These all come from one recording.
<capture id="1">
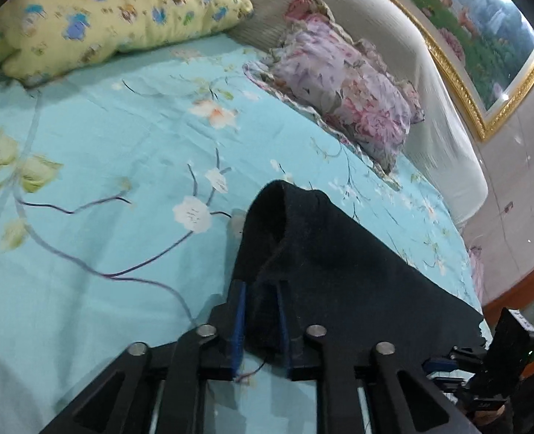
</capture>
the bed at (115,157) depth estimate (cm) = 12.4
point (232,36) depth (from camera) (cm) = 40.4
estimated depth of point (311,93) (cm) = 39.5
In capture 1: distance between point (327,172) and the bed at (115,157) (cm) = 26.4
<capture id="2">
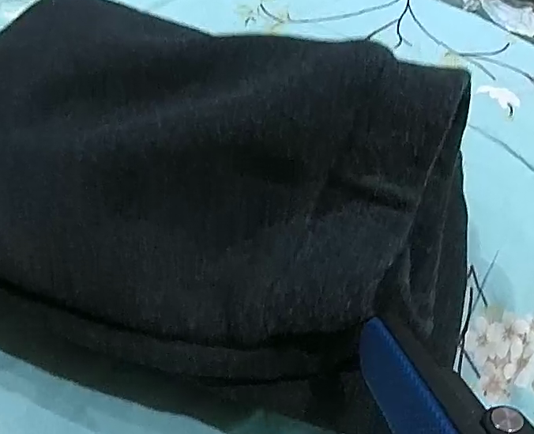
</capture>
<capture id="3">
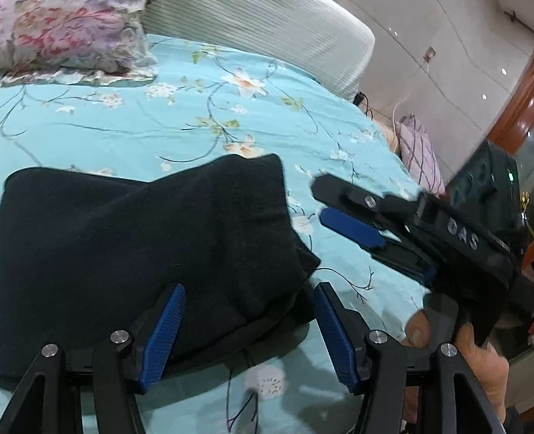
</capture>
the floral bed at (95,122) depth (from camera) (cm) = 26.9
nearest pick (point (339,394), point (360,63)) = point (339,394)
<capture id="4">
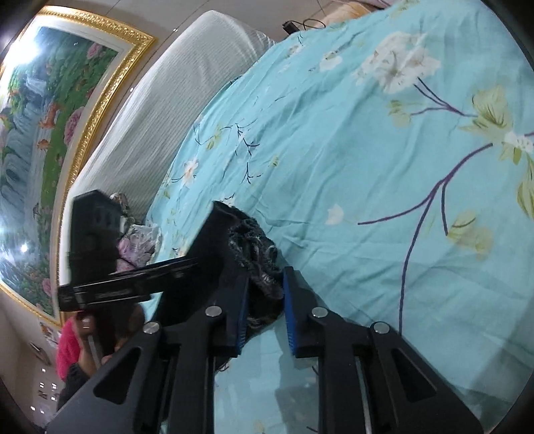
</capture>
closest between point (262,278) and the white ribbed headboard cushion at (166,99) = point (262,278)
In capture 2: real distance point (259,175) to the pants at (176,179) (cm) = 2.6
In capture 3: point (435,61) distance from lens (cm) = 105.1
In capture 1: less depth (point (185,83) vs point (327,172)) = point (185,83)
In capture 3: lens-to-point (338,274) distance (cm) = 26.5
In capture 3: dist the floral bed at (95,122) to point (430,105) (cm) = 177.1
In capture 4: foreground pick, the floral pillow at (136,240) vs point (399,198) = point (399,198)
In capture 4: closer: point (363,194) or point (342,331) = point (342,331)
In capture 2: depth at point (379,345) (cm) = 11.5
